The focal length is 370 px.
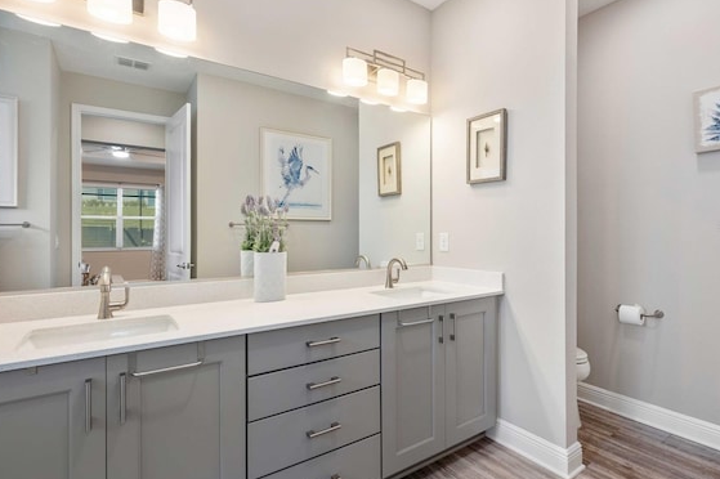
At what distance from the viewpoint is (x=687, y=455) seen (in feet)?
6.84

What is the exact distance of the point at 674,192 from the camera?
2.27m

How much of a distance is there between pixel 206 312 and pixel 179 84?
1.07 m

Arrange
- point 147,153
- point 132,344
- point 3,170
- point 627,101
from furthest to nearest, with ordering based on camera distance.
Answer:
point 627,101, point 147,153, point 3,170, point 132,344

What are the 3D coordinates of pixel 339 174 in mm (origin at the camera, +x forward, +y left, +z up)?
(2245, 128, 398)

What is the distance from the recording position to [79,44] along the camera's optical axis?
4.85 ft

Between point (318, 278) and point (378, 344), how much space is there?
0.59 metres

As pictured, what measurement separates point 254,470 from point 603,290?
2.46 meters

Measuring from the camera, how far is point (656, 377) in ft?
7.80

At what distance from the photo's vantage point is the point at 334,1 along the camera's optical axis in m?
2.13

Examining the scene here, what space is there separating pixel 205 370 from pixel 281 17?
178 centimetres

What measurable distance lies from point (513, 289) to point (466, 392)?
2.03 feet

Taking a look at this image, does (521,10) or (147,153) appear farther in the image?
(521,10)

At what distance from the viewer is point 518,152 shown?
2.09 metres

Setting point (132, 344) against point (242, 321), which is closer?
point (132, 344)

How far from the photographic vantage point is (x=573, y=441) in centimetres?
196

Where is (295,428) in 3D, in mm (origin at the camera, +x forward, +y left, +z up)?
(1452, 250, -724)

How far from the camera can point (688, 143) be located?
87.0 inches

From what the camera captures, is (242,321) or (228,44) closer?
(242,321)

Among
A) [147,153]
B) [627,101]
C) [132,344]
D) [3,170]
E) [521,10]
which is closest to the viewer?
[132,344]

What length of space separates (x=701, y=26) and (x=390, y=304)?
2400 millimetres

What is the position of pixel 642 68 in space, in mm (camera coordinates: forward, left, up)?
(2387, -1804, 1096)

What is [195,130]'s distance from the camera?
176cm
